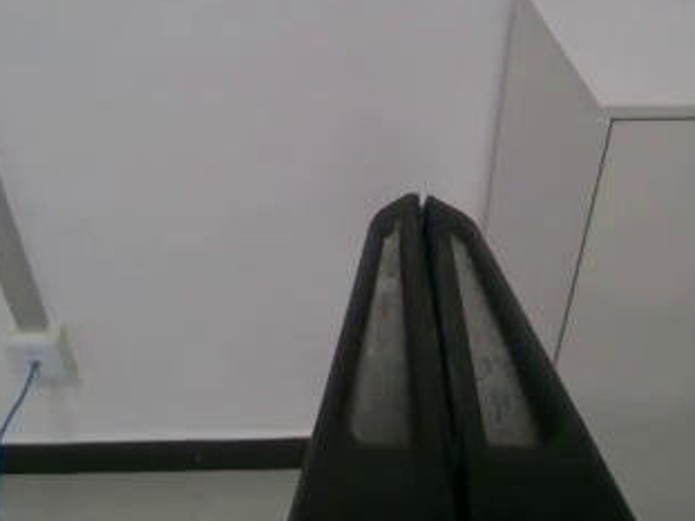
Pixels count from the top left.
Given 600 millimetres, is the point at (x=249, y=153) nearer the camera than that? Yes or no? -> no
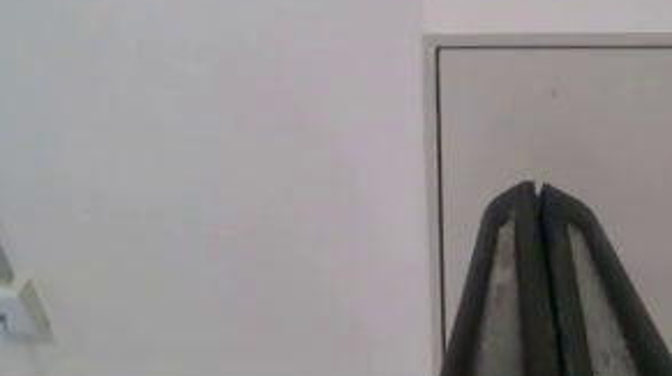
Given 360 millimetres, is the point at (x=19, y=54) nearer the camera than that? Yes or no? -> no
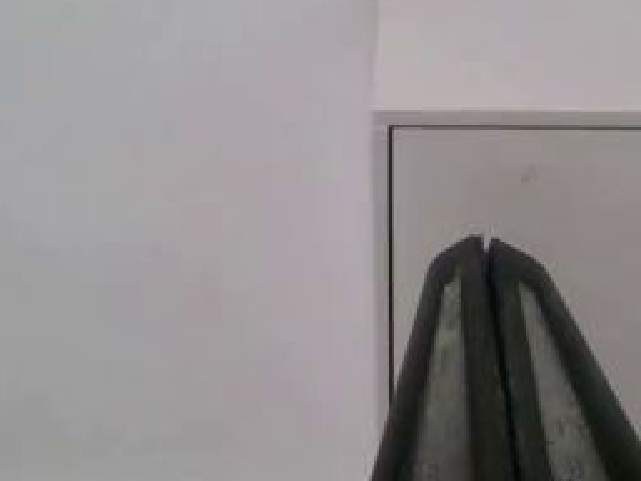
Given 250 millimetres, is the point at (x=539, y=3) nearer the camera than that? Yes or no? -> no
